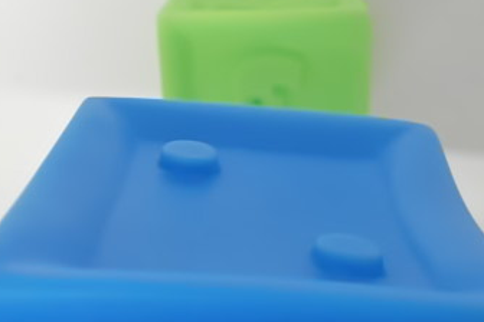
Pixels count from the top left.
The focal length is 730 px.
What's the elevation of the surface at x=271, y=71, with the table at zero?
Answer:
Approximately 5.1 centimeters
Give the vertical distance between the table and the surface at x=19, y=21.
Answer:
Approximately 0.0 centimeters
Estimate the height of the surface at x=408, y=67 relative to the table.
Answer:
Approximately 0.0 centimeters
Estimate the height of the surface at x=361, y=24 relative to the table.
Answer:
Approximately 5.1 centimeters
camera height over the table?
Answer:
Approximately 23.1 centimeters
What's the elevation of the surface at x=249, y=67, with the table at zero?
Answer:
Approximately 5.1 centimeters
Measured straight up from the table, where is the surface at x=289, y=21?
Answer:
Approximately 5.0 centimeters
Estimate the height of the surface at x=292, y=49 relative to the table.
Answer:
Approximately 5.1 centimeters
